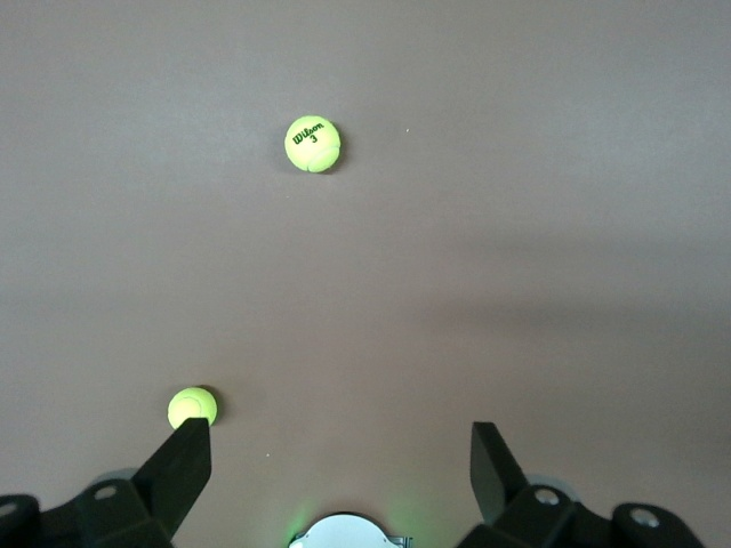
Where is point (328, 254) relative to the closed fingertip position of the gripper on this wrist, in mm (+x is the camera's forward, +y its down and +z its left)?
(455, -97, 46)

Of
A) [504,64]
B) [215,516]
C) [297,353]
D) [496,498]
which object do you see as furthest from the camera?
[215,516]

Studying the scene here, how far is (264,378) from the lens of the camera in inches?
26.10

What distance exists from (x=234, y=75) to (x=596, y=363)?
0.642 meters

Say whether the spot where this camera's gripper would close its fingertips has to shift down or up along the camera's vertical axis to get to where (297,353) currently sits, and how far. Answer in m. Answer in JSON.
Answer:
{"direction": "down", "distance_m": 0.047}

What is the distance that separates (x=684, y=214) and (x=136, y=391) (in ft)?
2.718

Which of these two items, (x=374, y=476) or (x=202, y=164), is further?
(x=374, y=476)

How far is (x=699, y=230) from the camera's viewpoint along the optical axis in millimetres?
596

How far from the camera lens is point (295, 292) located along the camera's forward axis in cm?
63.3

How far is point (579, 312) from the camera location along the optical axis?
62.6 cm

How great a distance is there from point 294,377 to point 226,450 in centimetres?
16.8

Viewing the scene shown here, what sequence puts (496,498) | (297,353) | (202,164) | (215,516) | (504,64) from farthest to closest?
(215,516) > (297,353) > (202,164) > (504,64) > (496,498)

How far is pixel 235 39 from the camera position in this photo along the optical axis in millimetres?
562

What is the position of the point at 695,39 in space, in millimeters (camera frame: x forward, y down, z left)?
(547, -298, -405)

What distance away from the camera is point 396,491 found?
69.8 centimetres

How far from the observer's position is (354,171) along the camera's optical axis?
0.594 metres

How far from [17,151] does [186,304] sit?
0.305 m

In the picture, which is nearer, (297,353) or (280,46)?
(280,46)

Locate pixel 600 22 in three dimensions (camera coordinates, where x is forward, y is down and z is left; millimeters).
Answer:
(545, -319, -287)

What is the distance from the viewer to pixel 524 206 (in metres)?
0.597

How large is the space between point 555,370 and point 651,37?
45.4cm

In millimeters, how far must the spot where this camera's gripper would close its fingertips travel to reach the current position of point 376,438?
547

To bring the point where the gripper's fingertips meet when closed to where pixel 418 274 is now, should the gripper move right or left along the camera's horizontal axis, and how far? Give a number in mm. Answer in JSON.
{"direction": "right", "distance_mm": 80}

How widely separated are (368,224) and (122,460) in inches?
21.44

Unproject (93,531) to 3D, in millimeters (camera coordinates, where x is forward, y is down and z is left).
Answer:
(91, 52, 57)

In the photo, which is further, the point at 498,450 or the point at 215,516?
the point at 215,516

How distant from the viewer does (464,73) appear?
563 mm
